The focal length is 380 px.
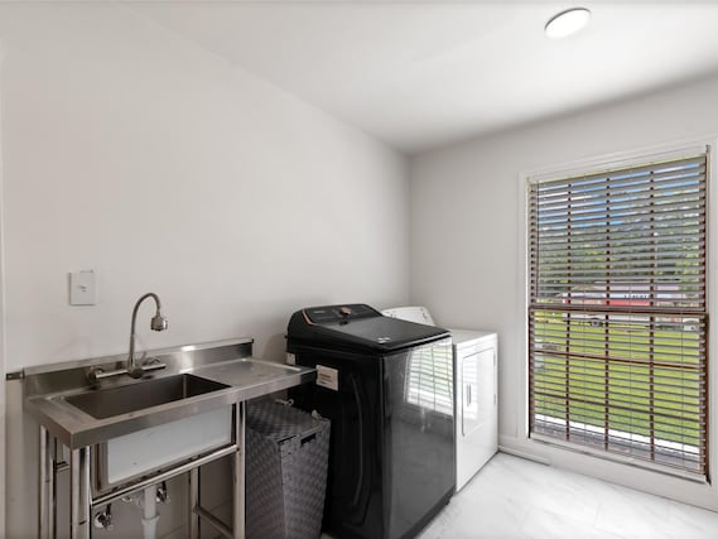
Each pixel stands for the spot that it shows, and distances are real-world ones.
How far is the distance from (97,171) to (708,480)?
3.55m

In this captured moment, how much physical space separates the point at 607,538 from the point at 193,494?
82.6 inches

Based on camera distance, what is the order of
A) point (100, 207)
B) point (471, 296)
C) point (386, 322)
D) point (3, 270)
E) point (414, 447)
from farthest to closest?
point (471, 296) → point (386, 322) → point (414, 447) → point (100, 207) → point (3, 270)

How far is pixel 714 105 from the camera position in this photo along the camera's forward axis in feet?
7.00

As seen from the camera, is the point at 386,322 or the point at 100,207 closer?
the point at 100,207

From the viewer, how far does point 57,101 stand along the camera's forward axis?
147 centimetres

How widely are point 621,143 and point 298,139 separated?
2080mm

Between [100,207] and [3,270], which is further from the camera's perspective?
[100,207]

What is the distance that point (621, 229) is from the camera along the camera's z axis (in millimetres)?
2451

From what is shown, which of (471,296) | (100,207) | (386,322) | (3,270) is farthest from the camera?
(471,296)

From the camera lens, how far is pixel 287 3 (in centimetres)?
161

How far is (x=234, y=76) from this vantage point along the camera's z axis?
2.06m

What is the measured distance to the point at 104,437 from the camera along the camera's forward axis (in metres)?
1.10

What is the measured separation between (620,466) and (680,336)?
36.2 inches

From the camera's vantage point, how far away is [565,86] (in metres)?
2.24

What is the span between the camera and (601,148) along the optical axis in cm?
251

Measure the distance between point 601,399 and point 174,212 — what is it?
285 centimetres

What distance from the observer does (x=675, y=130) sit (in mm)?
2254

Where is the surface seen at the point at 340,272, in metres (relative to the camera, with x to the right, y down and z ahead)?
(-0.13, 0.02, 2.70)

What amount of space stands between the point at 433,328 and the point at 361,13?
5.37ft

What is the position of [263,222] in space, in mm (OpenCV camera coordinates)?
(-551, -268, 2191)

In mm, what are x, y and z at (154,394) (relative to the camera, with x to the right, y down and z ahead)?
(-890, 546, 1661)

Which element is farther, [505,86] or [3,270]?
[505,86]
